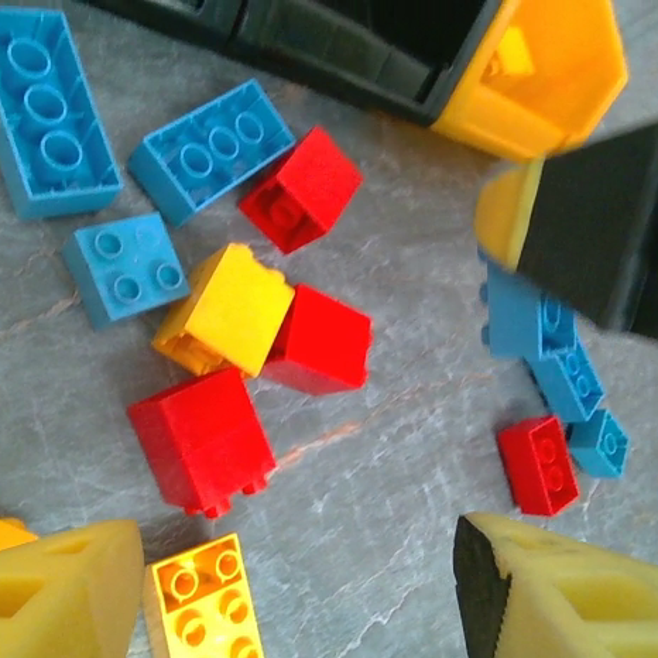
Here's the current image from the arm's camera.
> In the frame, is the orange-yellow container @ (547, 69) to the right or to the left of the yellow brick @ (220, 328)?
Right
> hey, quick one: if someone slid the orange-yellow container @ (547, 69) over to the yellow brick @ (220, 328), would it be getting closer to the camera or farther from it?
Closer
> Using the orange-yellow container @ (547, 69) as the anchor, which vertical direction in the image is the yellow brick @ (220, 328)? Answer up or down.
Down
